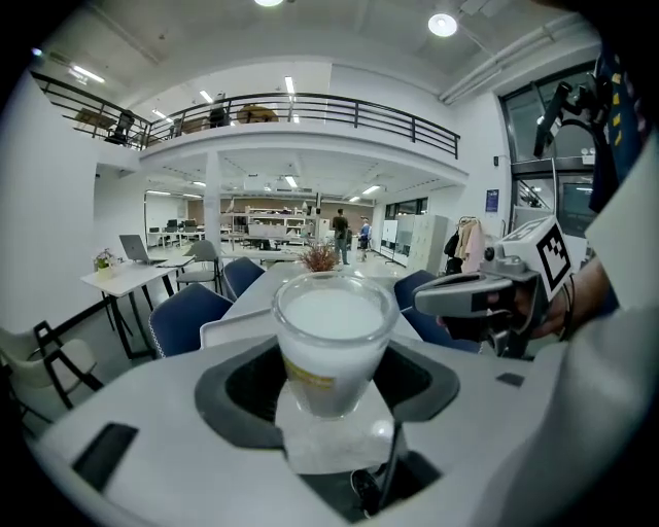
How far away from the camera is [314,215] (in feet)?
8.980

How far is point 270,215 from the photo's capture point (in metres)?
2.713

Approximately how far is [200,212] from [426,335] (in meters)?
8.271

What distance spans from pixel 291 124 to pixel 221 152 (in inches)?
57.96

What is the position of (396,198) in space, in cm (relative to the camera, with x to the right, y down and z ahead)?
(257.7, -236.2, 542.6)

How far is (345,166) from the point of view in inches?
141.45

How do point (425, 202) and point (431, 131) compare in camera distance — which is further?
point (425, 202)

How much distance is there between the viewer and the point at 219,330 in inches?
15.15

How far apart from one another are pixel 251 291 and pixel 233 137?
314.5 centimetres

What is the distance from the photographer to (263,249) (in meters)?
4.165

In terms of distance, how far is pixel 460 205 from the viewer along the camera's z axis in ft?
9.722

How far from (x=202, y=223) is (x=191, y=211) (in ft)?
2.660

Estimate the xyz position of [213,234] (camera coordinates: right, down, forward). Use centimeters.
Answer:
(-218.5, -48.6, 252.0)

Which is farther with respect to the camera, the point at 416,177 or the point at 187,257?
the point at 416,177

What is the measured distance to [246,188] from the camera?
245.0 cm

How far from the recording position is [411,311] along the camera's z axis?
61.6cm

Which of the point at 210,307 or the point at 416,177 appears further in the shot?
the point at 416,177

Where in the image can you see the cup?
[327,330]
